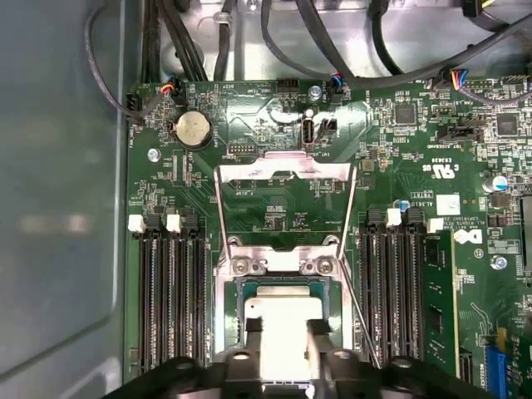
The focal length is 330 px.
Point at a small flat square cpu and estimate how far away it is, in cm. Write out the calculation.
Pixel: (285, 312)
Opposite edges: (283, 285), (283, 381)
Size in the image = 381 - 285 = 96 px
Actual size ≈ 5.1 cm
Distance = focal length × actual size / size in the image = 330 × 5.1 / 96 = 17.5 cm
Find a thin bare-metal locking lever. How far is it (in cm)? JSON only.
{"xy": [354, 299], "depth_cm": 18.0}
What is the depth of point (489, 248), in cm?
18.3
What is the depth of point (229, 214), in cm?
18.9
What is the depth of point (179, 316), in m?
0.184
